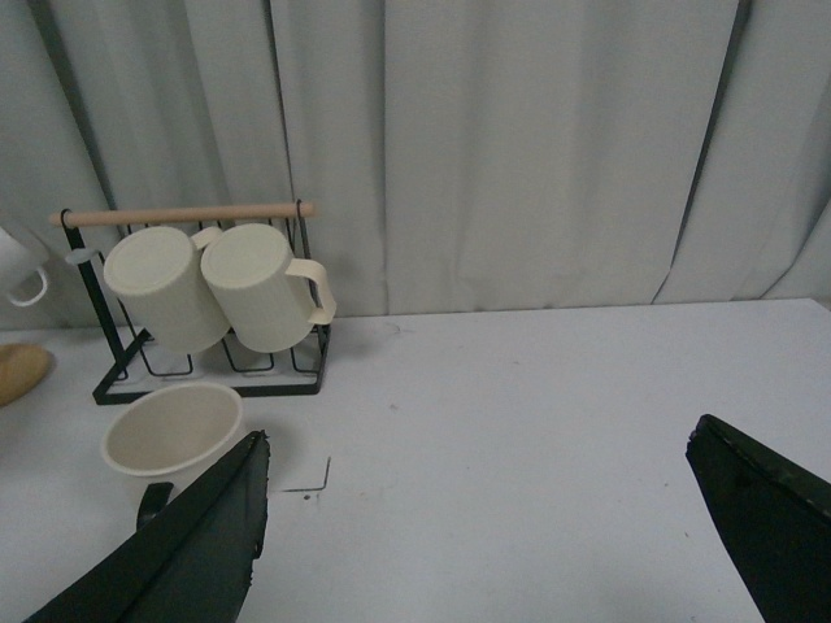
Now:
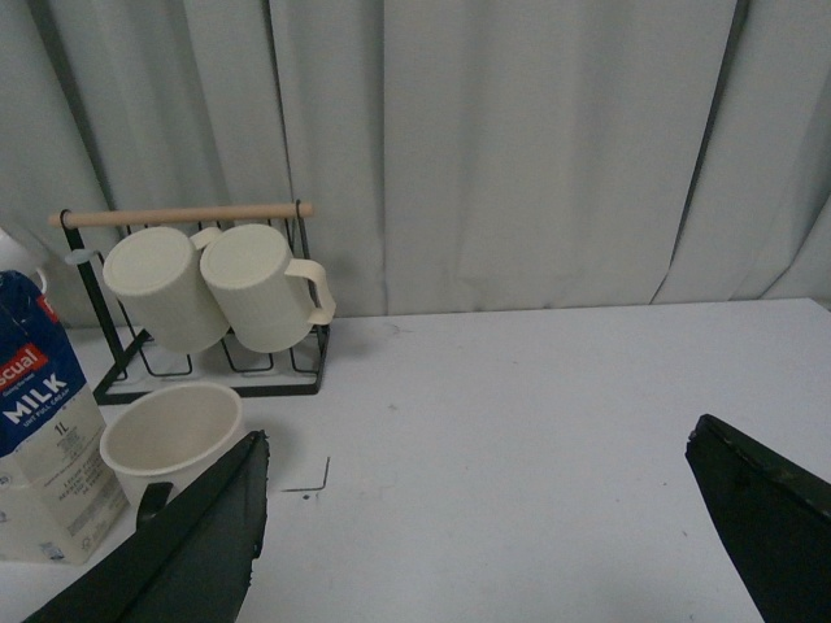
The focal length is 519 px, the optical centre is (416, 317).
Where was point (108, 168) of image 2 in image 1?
[109, 167]
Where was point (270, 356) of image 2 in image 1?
[271, 356]
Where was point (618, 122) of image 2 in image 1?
[620, 122]
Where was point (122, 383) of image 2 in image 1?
[123, 383]
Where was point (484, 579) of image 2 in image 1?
[485, 580]
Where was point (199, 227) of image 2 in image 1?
[199, 227]
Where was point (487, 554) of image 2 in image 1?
[488, 555]
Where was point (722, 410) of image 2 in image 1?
[724, 411]
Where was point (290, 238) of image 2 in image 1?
[290, 237]
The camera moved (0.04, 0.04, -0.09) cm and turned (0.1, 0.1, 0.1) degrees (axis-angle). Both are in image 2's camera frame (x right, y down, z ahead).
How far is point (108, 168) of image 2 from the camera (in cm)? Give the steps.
Match in image 1: (109, 167)
Lens distortion: small
Corrected for the turn = (109, 167) rotated by (-0.1, -0.1, -0.1) degrees = (108, 168)
Disparity in x = 108 - 108 = 0 px, too small to triangulate
Depth: about 52.8 cm
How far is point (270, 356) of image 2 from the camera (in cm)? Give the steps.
Match in image 1: (271, 356)
Lens distortion: small
Corrected for the turn = (271, 356) rotated by (-0.1, -0.1, -0.1) degrees = (270, 357)
Disparity in y = 357 - 356 = 1 px, too small to triangulate
Depth: about 53.5 cm
